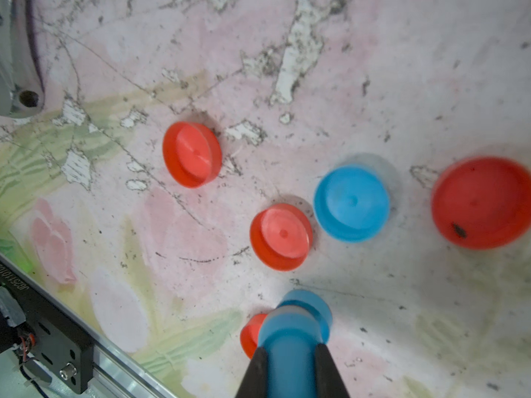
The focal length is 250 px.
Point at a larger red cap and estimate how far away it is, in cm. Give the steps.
Location: (485, 202)
Endpoints: (485, 156), (485, 249)
Span in the image = 249 - 156 = 93 px
Actual span ≈ 2.7 cm
Depth = focal length · actual span / span in the image = 250 · 2.7 / 93 = 7.3 cm
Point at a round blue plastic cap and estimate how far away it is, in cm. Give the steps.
Location: (352, 202)
Endpoints: (333, 169), (369, 238)
Span in the image = √((369 - 333)² + (238 - 169)²) = 78 px
Actual span ≈ 2.7 cm
Depth = focal length · actual span / span in the image = 250 · 2.7 / 78 = 8.7 cm
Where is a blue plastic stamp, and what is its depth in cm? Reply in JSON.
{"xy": [295, 327], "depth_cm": 9.2}
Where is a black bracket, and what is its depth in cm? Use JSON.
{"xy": [50, 339], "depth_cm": 21.5}
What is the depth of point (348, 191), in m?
0.092
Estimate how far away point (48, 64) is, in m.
0.132
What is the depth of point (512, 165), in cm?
7.1
